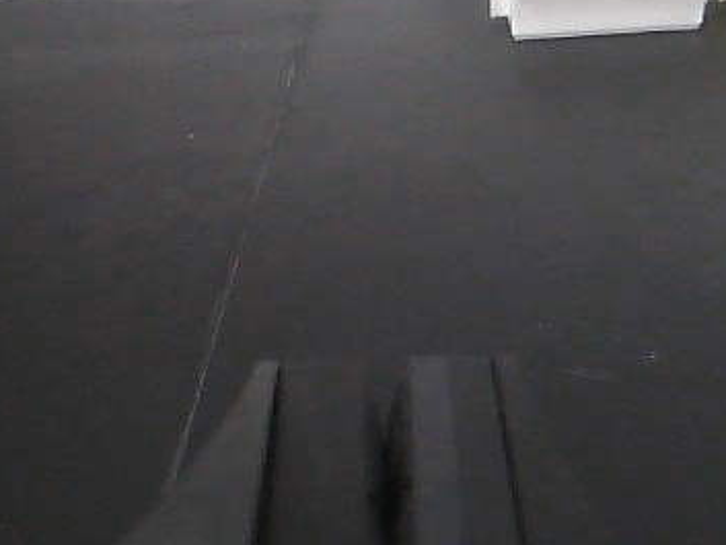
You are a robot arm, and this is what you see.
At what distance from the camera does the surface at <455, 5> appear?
76.8cm.
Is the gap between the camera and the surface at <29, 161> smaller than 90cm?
Yes.
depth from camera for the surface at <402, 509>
9.2cm.
